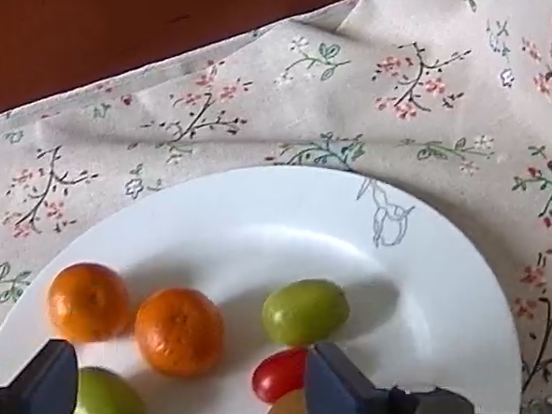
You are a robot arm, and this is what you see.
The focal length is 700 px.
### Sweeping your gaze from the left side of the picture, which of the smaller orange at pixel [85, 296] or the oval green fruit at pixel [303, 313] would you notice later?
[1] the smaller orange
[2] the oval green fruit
2

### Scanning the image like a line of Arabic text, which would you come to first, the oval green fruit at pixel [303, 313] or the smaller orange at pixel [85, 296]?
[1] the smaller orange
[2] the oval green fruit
2

